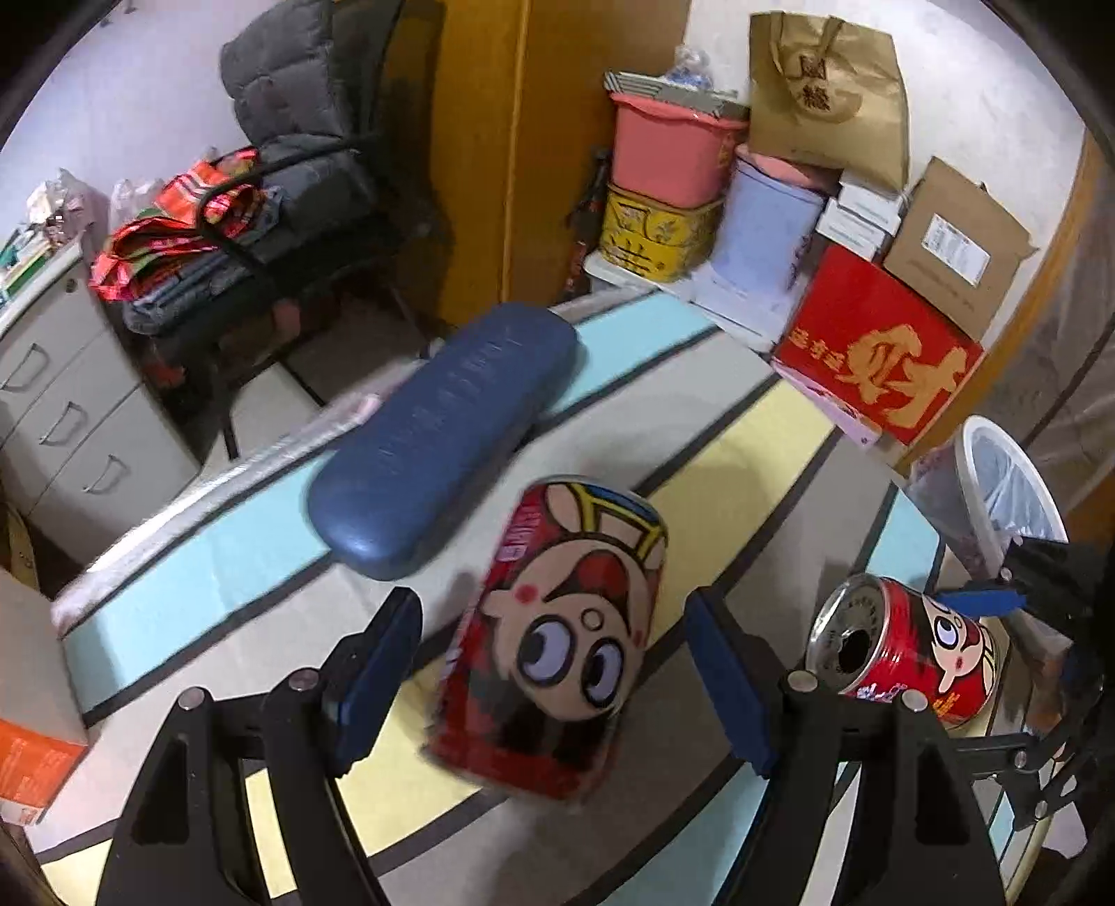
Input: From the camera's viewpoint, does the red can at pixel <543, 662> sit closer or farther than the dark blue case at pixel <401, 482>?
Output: closer
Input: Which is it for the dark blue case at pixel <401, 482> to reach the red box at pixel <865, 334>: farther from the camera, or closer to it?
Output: farther
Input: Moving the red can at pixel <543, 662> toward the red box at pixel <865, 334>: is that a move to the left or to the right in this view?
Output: right
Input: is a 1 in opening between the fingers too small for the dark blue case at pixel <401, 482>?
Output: yes
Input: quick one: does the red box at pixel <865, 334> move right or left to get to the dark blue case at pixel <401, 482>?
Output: left
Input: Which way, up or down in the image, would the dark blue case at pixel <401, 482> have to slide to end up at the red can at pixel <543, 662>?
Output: down
